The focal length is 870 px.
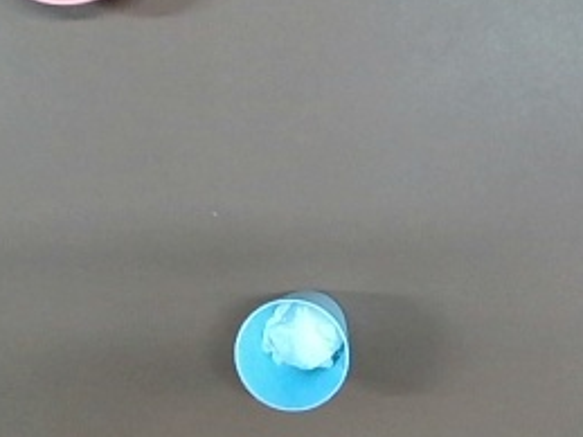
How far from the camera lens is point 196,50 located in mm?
649

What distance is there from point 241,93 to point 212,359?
0.666 ft

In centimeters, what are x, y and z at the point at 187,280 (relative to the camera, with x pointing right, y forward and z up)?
(-7.7, 67.2, -4.7)

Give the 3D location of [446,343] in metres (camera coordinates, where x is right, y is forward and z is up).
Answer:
(0.117, 0.643, -0.093)

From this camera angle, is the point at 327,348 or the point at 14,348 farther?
the point at 14,348

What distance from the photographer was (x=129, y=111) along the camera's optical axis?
664mm

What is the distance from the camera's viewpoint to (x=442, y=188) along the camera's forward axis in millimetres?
630

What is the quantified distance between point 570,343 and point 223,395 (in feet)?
0.87

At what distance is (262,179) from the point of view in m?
0.65

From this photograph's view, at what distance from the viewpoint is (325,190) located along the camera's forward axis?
645 millimetres

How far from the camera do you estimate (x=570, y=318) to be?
624 millimetres

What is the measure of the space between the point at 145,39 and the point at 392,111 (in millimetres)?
190

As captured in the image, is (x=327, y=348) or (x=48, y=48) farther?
(x=48, y=48)

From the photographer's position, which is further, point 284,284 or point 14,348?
point 14,348

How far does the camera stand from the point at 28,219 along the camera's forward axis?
68.8 centimetres

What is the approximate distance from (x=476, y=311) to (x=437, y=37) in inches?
7.97

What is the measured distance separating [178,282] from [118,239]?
56mm

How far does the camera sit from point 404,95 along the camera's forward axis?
62.6 cm

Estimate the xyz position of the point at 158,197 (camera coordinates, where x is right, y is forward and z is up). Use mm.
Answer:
(-98, 668, 16)

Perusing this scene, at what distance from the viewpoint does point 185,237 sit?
66.8 centimetres

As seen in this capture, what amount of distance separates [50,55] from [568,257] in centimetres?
41.1
